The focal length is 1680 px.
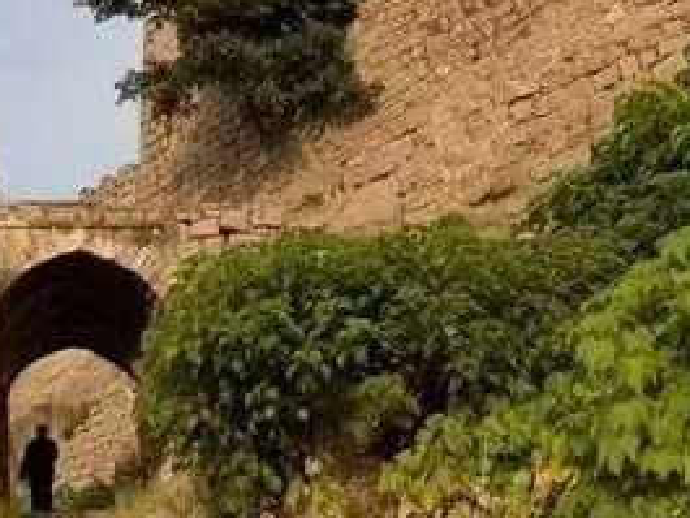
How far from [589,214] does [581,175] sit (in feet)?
1.45

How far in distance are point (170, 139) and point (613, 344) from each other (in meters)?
16.8

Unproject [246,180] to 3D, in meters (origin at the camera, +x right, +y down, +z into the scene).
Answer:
(-1.20, -0.95, 20.37)

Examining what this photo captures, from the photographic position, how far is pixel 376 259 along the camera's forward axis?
8.45 metres

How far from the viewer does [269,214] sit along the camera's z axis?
47.3ft

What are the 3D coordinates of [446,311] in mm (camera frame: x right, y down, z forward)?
(483, 248, 8081)

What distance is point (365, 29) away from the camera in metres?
19.3

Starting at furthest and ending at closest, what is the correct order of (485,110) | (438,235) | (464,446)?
(485,110) > (438,235) > (464,446)

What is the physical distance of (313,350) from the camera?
7990 mm

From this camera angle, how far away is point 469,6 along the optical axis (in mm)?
18020

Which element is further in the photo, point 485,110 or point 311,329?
point 485,110

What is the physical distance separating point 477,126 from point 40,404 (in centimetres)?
825

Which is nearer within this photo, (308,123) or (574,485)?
(574,485)

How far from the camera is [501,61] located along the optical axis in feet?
56.7

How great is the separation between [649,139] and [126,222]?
18.2ft

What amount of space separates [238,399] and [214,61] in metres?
11.5

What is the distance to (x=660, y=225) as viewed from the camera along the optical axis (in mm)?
8762

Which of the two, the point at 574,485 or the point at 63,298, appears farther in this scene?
the point at 63,298

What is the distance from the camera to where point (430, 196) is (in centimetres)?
1740

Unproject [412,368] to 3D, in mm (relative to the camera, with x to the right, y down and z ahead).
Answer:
(324, 527, 8167)

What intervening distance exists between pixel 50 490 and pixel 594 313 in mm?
14275

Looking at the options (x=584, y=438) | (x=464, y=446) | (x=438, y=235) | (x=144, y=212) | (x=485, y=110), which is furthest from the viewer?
(x=485, y=110)

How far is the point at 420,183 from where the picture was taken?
17.7m
